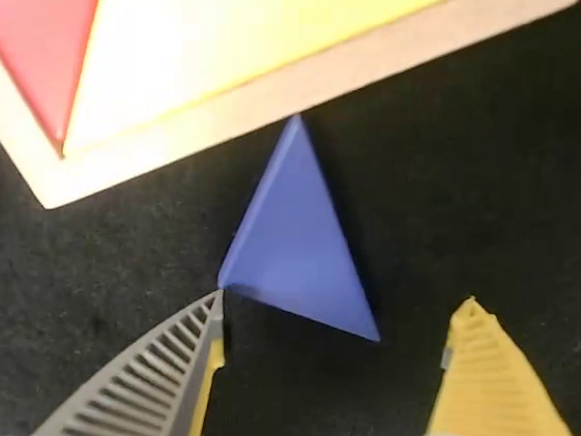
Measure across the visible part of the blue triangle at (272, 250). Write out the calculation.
Physical span ≈ 3.3 cm
Opposite edges: (220, 269), (340, 226)
Span in the image = √((340 − 220)² + (269 − 226)²) = 127 px
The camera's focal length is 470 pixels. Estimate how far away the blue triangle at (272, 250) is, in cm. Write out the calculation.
Depth = focal length × physical span / span in the image = 470 × 3.3 / 127 = 12.2 cm
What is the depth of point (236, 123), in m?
0.105
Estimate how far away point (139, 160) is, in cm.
11.0
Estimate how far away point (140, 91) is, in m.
0.103
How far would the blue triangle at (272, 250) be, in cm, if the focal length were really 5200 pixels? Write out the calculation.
Depth = focal length × physical span / span in the image = 5200 × 3.3 / 127 = 135.1 cm
